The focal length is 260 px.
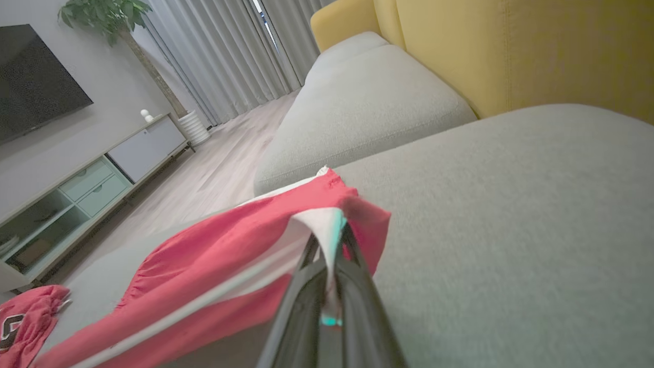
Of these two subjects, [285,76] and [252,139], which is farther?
[285,76]

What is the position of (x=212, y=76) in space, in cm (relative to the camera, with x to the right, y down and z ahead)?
(-156.4, -147.2, 367.4)

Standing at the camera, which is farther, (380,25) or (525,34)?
(380,25)

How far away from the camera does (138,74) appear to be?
121.65 inches

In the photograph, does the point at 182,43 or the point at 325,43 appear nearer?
the point at 325,43

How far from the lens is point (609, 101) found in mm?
444

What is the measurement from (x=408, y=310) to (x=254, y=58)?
152.56 inches

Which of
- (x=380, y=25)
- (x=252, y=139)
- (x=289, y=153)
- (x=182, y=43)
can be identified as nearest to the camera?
(x=289, y=153)

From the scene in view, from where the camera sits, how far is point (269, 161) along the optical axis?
2.288 ft

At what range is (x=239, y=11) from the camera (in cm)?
327.2

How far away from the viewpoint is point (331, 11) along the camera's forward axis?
245.9 centimetres

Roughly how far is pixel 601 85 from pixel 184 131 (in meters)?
3.49

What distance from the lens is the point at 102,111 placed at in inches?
99.98

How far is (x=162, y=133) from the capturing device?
2699mm

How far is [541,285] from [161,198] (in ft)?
8.29

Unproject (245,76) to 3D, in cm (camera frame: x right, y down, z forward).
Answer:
(-109.9, -145.6, 364.4)

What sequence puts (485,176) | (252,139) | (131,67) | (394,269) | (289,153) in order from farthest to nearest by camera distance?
1. (131,67)
2. (252,139)
3. (289,153)
4. (485,176)
5. (394,269)

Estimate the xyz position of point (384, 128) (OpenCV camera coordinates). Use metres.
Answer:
(0.125, -0.121, 0.580)

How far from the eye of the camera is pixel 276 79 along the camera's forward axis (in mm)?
3636

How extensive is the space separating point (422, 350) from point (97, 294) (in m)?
0.54

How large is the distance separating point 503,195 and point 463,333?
146mm

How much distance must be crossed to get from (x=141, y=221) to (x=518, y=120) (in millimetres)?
2281

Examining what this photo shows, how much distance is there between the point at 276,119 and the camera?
268.8 cm
